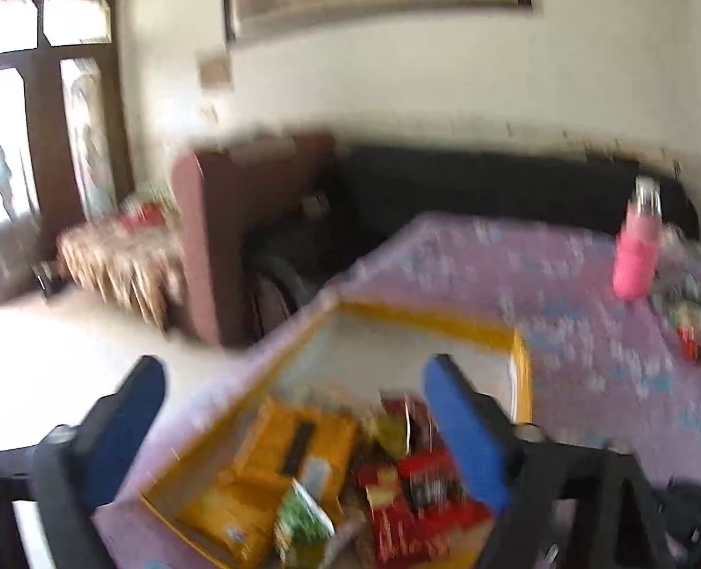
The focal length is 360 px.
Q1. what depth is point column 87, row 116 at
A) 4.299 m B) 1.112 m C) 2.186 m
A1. C

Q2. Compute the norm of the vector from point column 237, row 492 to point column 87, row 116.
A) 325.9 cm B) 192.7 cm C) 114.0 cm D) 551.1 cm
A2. A

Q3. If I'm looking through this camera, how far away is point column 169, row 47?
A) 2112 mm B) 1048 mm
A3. A

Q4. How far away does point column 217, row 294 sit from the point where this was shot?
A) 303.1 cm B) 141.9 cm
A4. B

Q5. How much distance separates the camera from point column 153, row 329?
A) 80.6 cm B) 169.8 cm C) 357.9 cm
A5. B

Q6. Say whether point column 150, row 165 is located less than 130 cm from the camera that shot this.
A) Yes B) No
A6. B

